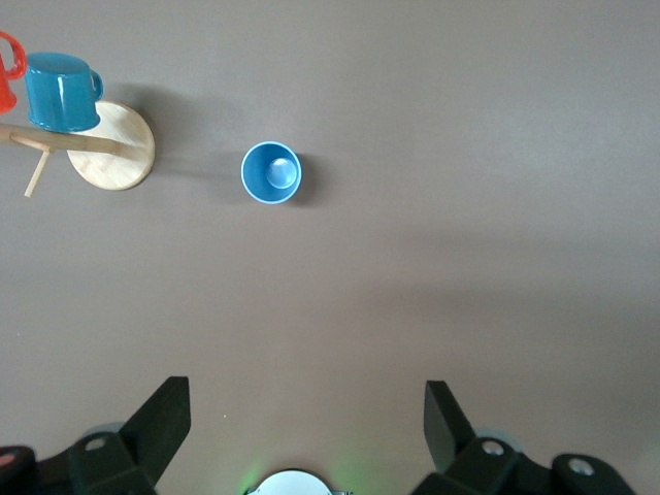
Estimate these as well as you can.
Question: Using column numbers that increase to the right, is the column of the blue cup @ (65,90) the smaller number compared with the light-blue cup @ (271,170)?
Answer: yes

Question: If this photo were mirrored left to right, would the blue cup @ (65,90) end up on the left half?
Answer: no

